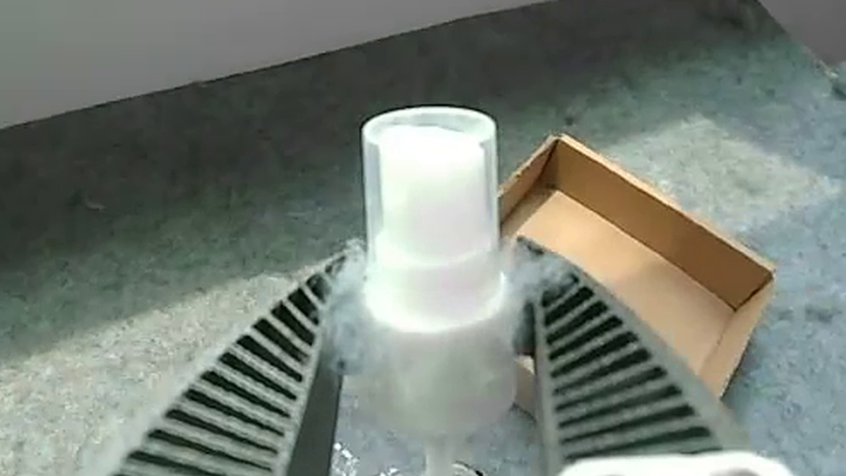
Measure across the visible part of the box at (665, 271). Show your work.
Physical span ≈ 16.1 cm
Endpoints: (525, 165), (750, 335)
Apparent span = √((750 − 525)² + (335 − 165)²) = 282 px
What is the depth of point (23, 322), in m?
0.400
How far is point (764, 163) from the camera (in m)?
0.573
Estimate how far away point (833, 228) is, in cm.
54.2
